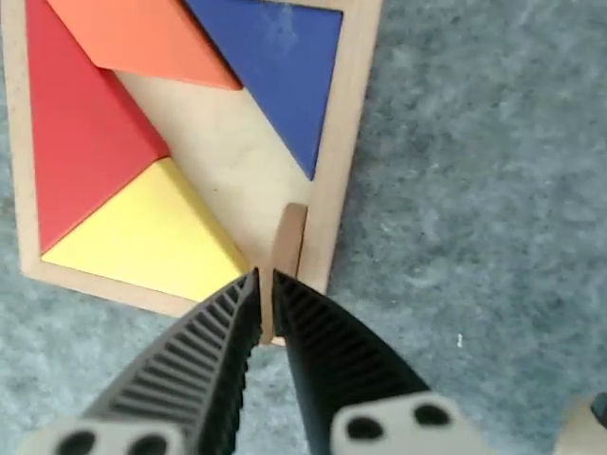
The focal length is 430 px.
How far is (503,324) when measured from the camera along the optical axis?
14.3cm

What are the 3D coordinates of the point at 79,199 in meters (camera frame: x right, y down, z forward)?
(-0.080, -0.011, 0.154)

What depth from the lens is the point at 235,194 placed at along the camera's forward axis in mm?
148

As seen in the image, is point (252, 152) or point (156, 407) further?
point (252, 152)

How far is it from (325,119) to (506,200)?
60 mm

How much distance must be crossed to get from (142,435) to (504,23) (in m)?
0.13

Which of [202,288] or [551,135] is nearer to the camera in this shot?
[551,135]

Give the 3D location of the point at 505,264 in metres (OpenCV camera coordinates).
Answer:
(0.065, 0.011, 0.137)

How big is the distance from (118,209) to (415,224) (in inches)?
4.04

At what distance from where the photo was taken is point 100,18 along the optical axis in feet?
0.43

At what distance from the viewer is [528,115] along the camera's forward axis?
0.12m

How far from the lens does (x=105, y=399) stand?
0.270 feet

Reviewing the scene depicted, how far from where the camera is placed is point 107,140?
0.14m

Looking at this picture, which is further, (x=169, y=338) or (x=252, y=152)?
(x=252, y=152)

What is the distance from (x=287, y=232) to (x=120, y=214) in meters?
0.06

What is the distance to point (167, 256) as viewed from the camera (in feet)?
0.50

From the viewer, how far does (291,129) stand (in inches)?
5.14

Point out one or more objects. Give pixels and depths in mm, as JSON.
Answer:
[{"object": "blue triangle", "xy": [280, 66], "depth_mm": 125}, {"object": "tray", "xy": [356, 124], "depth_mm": 127}]
